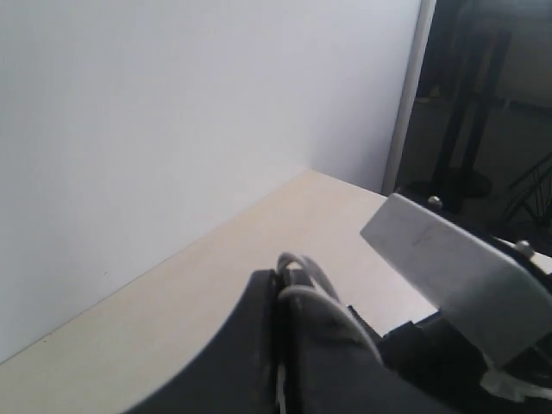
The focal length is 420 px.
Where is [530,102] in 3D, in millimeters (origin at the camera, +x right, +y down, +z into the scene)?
(1973, -659, 3303)

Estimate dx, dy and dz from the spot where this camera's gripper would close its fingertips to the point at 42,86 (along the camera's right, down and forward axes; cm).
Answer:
(-24.7, -13.9, 33.5)

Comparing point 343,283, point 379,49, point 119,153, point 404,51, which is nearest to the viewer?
point 119,153

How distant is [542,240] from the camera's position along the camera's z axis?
6.803 ft

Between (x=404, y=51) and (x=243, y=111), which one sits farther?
(x=404, y=51)

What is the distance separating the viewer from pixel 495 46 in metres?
2.260

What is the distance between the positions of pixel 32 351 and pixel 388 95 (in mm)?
1122

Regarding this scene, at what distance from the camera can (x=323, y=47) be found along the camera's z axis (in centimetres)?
90.1

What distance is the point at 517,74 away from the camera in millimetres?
3250

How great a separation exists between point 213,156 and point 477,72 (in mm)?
1981

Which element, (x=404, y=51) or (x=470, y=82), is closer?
(x=404, y=51)

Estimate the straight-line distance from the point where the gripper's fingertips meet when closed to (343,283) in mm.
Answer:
587

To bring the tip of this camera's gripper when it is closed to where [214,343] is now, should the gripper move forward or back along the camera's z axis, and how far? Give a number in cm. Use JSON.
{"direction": "back", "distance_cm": 4.0}

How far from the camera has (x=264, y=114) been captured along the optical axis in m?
0.803

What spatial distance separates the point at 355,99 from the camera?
112.0 centimetres

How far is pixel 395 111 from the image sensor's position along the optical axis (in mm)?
1415

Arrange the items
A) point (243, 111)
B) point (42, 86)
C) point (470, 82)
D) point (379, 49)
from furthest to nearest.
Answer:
point (470, 82), point (379, 49), point (243, 111), point (42, 86)

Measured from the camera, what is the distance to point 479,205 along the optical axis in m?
2.373

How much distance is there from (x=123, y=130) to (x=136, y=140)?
2.6 centimetres

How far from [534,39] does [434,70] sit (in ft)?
2.562

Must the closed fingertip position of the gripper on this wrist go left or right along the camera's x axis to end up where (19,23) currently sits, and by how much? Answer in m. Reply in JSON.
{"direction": "left", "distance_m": 0.249}

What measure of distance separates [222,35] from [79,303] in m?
0.438

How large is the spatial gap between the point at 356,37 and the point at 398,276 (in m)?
0.585

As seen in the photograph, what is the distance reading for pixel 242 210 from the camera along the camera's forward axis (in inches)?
33.57

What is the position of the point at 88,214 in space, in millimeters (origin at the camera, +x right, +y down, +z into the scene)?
(-242, 35, 556)

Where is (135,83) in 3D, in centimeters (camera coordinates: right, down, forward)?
(-17.8, -13.4, 54.8)

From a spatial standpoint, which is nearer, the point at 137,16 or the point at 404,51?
the point at 137,16
